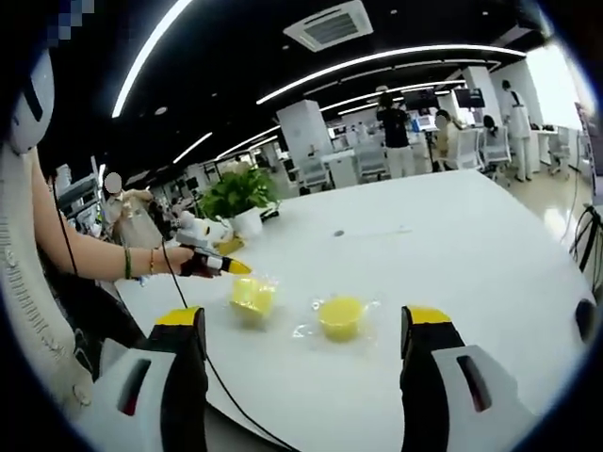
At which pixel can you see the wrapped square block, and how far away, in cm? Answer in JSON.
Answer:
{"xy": [252, 295], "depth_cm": 39.8}

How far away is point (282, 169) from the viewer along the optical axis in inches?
212.34

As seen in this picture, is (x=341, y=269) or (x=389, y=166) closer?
(x=341, y=269)

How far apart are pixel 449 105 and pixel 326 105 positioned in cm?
432.1

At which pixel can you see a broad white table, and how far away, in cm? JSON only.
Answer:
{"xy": [452, 245], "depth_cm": 38.4}

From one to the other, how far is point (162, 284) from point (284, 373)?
0.78m

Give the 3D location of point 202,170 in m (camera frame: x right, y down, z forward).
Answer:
(-2.958, -1.530, 5.175)

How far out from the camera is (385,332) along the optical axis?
10.65 inches

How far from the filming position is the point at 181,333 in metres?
0.07

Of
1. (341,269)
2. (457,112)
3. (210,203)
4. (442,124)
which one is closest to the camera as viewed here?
(341,269)

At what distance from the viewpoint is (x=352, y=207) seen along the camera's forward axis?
2.769ft

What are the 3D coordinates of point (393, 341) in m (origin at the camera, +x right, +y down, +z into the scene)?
(0.143, 0.187, 0.250)

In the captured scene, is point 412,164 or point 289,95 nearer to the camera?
point 412,164

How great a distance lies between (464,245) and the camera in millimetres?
363

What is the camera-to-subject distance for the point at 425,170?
2663 millimetres

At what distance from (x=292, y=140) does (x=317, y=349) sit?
224.81 inches

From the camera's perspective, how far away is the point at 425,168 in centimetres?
264.3

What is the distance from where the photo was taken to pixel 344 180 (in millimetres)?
3234

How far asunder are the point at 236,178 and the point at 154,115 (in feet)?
11.19
